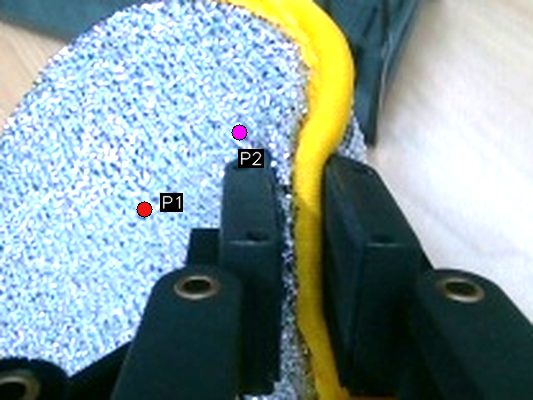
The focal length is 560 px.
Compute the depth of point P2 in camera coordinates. 0.107 m.
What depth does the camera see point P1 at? 0.114 m.
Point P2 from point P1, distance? 0.026 m.
